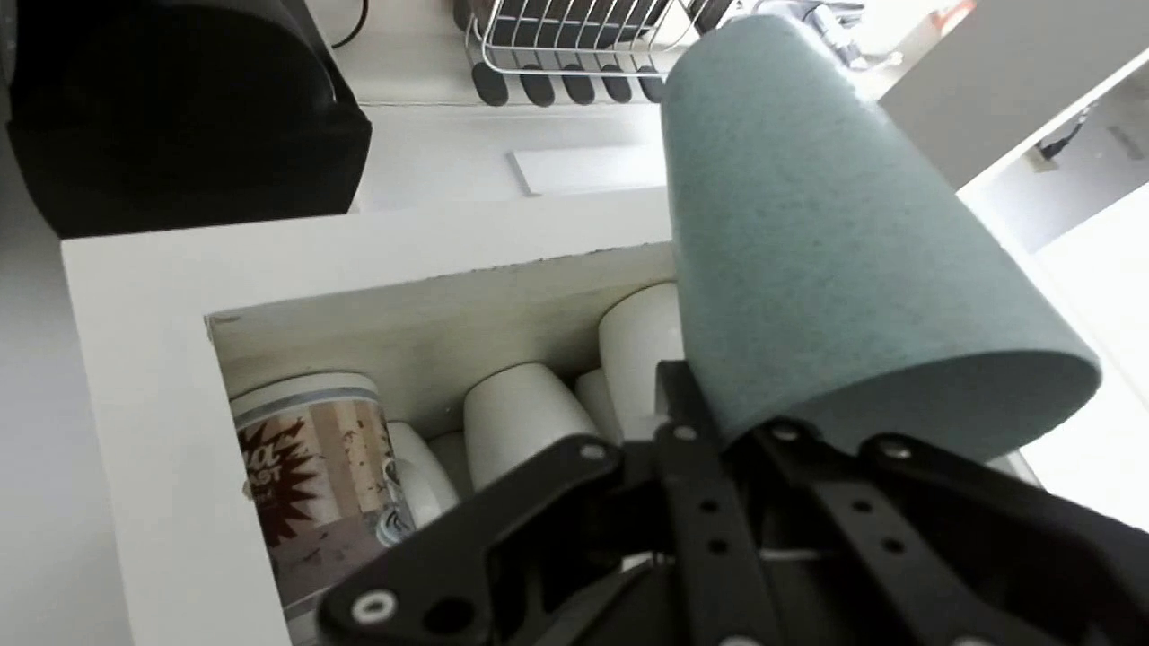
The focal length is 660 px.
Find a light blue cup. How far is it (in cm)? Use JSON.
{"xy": [835, 252], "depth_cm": 12.9}
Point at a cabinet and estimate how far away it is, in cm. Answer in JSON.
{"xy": [359, 255], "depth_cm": 28.3}
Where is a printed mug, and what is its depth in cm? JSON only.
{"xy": [315, 475], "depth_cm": 31.0}
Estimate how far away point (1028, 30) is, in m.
0.271
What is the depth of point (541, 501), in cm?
10.5
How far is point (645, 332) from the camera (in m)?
0.403
